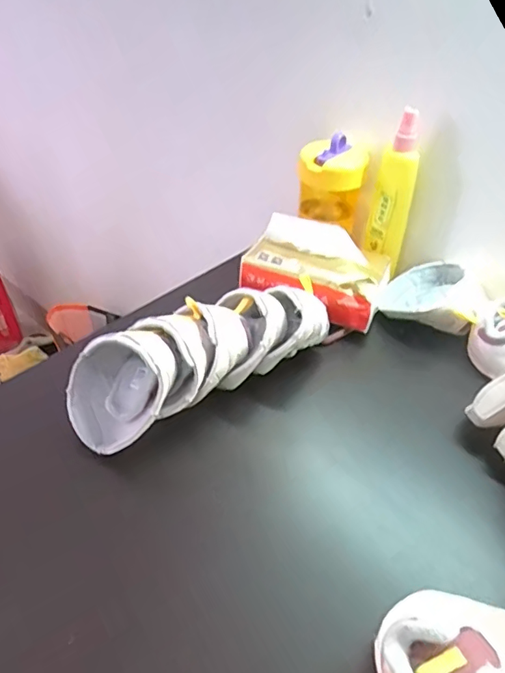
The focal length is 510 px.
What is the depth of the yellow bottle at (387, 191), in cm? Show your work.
Edge pixels: (411, 107), (379, 256)
Physical size ~ 17.1 cm
Size in pixels = sqrt((411 - 379)**2 + (256 - 107)**2) = 152 px
Depth = focal length * physical size / size in pixels = 510 * 17.1 / 152 = 57.4 cm
